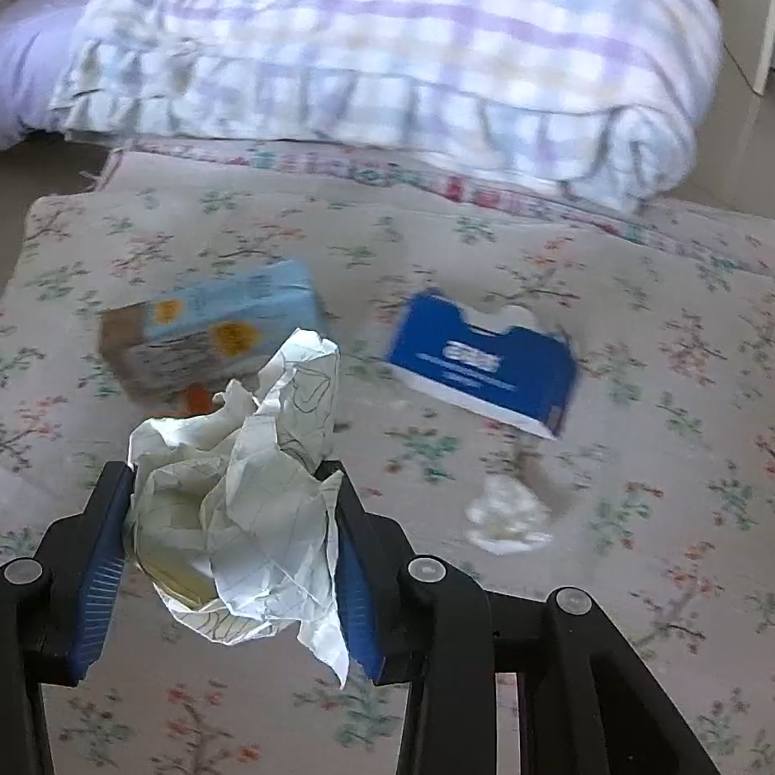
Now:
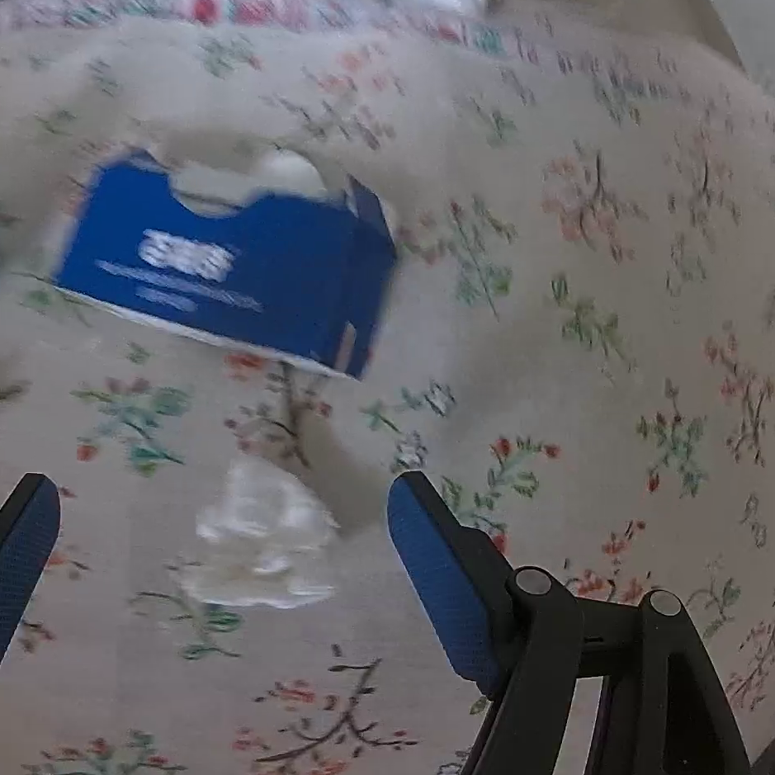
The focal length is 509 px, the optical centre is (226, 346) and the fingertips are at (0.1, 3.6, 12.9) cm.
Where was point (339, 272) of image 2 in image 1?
[555, 376]
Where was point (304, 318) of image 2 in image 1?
[537, 399]
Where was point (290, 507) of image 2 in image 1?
[524, 500]
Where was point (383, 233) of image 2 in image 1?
[571, 358]
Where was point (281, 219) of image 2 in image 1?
[525, 344]
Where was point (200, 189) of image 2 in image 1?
[472, 320]
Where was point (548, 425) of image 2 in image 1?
[656, 478]
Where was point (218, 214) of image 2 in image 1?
[487, 336]
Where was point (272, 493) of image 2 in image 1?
[514, 492]
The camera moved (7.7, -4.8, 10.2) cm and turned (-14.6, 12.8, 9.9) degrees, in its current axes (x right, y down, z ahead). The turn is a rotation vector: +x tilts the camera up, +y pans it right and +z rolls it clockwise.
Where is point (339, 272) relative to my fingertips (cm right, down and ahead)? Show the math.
In image 1: (555, 376)
Lens distortion: too large to triangulate
Depth ~ 14.2 cm
Right of the camera = (x - centre x) * depth / focal length = (339 - 226) * 14.2 / 509 = 3.2 cm
Down from the camera = (y - centre y) * depth / focal length = (272 - 346) * 14.2 / 509 = -2.1 cm
Offset = (right, down, depth) - fingertips = (3.2, -2.1, 14.2) - (0.1, 3.6, 12.9) = (3.1, -5.7, 1.3) cm
Would closing now pinch that exact spot? no
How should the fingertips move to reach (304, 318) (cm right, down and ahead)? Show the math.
In image 1: (537, 399)
Lens distortion: too large to triangulate
Depth ~ 14.1 cm
Right of the camera = (x - centre x) * depth / focal length = (304 - 226) * 14.1 / 509 = 2.2 cm
Down from the camera = (y - centre y) * depth / focal length = (318 - 346) * 14.1 / 509 = -0.8 cm
Offset = (right, down, depth) - fingertips = (2.2, -0.8, 14.1) - (0.1, 3.6, 12.9) = (2.1, -4.4, 1.2) cm
Would closing now pinch that exact spot? no
